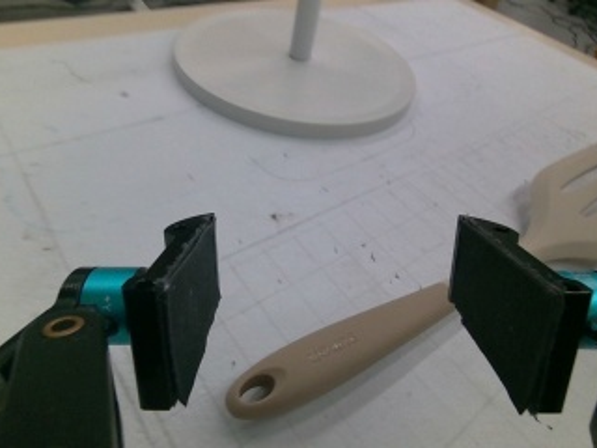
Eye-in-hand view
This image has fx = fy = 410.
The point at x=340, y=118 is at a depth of 0.295 m.
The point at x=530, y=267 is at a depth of 0.077 m.
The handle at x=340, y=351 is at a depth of 0.166 m.
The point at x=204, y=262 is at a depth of 0.093 m.
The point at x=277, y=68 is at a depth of 0.332 m.
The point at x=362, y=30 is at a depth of 0.417 m.
